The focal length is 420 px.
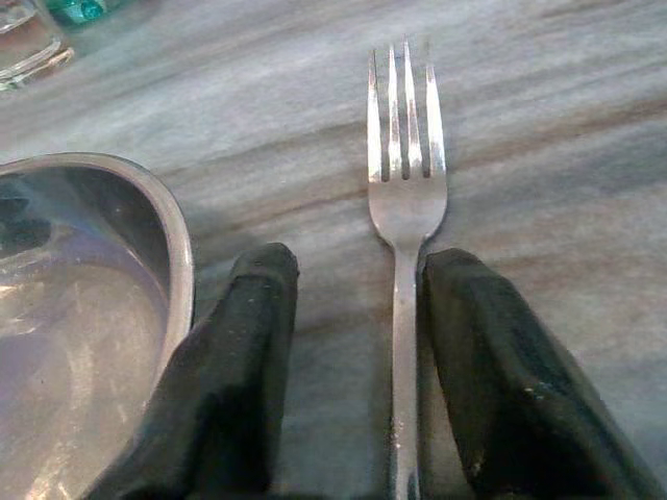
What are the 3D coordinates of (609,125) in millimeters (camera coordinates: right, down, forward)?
(76, -33, 116)

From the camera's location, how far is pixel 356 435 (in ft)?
0.282

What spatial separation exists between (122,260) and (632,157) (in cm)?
14.5

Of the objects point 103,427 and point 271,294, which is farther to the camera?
point 103,427

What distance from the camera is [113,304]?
0.125 m

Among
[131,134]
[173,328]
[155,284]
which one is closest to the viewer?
[173,328]

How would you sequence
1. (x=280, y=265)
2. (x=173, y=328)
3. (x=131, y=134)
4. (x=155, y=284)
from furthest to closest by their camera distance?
(x=131, y=134), (x=155, y=284), (x=280, y=265), (x=173, y=328)

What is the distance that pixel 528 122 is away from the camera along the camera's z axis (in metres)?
0.123

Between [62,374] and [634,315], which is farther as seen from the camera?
[62,374]

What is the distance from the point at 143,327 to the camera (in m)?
0.117

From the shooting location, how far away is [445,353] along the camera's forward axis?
0.088 metres

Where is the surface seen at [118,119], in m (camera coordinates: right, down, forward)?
(-0.099, -0.058, 0.194)

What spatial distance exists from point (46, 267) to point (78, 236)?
0.67 inches

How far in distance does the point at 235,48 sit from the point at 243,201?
10.8cm

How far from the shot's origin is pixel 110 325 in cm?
12.1

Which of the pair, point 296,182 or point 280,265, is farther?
point 296,182

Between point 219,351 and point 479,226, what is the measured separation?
7.1cm

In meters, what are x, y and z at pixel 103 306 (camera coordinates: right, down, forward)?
(-0.068, 0.019, 0.125)

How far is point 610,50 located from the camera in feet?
0.434

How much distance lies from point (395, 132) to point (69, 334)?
115 millimetres

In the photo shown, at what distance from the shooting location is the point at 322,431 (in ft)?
0.267

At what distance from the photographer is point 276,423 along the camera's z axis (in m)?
0.077
